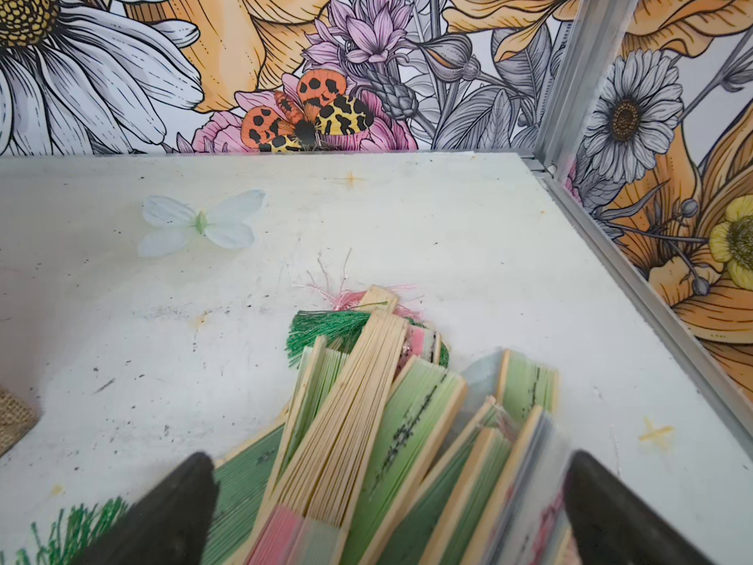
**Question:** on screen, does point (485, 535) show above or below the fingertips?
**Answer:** below

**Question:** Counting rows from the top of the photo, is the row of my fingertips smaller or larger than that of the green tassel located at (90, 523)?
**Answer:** smaller

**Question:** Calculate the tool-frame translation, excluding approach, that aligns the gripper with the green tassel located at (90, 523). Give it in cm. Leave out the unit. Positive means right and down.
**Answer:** [-13.2, 8.1]

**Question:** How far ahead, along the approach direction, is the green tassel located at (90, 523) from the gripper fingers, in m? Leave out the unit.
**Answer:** 0.031

